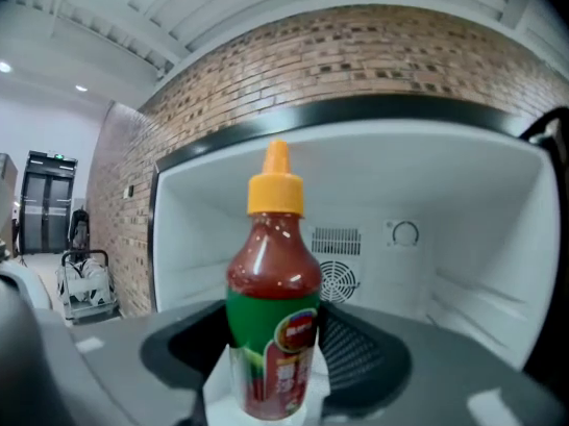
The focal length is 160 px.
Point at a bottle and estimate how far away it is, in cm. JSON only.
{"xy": [273, 276], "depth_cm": 6.8}
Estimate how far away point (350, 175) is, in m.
0.126
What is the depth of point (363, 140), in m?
0.078
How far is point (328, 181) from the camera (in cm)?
14.8
